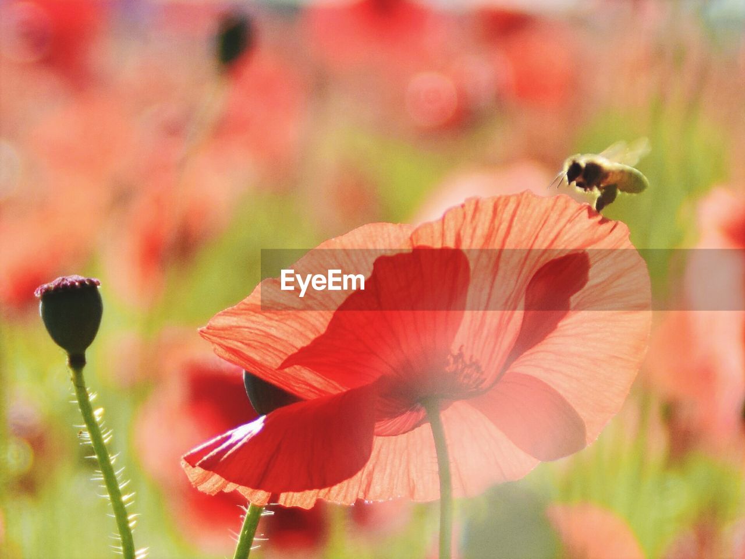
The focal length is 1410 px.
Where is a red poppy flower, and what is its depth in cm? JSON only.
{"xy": [436, 345], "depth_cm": 21.4}
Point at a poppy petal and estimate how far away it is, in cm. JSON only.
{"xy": [410, 464], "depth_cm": 23.1}
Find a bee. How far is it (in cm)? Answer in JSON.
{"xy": [606, 172], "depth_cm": 22.3}
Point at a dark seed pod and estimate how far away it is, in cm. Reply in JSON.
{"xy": [71, 312], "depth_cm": 20.6}
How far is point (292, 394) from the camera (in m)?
0.210
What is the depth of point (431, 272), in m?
0.202
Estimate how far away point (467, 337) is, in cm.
21.5
